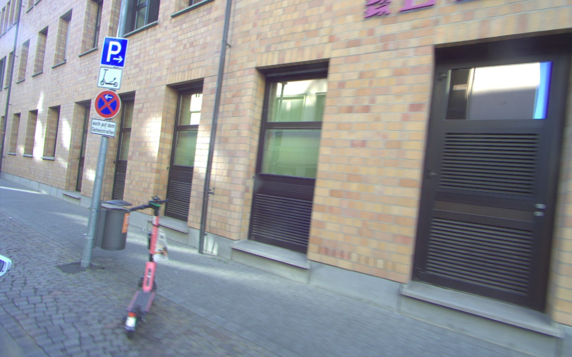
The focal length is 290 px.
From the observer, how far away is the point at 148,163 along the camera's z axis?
7.44 meters

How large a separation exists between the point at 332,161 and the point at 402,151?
102 cm

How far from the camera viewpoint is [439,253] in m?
4.11

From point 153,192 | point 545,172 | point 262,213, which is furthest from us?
point 153,192

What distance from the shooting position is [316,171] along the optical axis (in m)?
5.25

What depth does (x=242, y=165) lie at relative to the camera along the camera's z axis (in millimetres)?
5493

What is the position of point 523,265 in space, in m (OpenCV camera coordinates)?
(2.92, 0.94, 3.64)

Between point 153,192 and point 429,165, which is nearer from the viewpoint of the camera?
point 429,165

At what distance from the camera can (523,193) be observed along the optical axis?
3.66m

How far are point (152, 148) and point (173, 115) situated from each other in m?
0.97

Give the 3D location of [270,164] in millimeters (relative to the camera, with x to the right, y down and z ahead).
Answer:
(-326, -420, 5821)

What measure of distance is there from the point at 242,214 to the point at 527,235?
428 centimetres

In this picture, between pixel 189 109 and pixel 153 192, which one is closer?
pixel 153 192

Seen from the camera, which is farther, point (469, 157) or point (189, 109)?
point (189, 109)

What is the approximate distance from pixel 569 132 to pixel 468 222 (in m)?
1.45

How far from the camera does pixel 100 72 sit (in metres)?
4.38

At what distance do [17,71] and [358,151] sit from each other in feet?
67.8

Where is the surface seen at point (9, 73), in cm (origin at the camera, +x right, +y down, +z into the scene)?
(-1704, -664, 1800)

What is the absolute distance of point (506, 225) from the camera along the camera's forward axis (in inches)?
147

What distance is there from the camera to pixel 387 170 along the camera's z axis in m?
4.16

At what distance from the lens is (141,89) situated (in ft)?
26.0

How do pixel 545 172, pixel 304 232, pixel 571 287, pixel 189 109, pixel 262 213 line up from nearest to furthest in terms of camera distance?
pixel 571 287, pixel 545 172, pixel 304 232, pixel 262 213, pixel 189 109

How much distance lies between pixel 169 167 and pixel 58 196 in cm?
678
